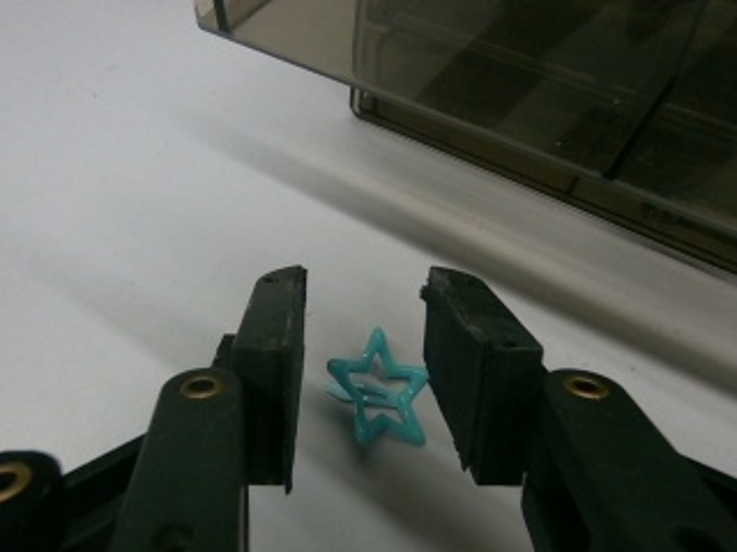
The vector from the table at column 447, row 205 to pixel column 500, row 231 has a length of 2 centimeters.
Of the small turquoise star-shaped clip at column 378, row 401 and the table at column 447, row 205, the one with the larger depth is the table.
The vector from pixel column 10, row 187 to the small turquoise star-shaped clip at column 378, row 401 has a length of 14 centimeters.
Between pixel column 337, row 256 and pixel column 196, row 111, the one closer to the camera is pixel column 337, row 256.
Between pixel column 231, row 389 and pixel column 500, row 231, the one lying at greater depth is pixel column 500, row 231.
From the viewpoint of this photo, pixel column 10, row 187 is 16 centimeters away.
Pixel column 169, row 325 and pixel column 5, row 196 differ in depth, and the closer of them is pixel column 169, row 325.
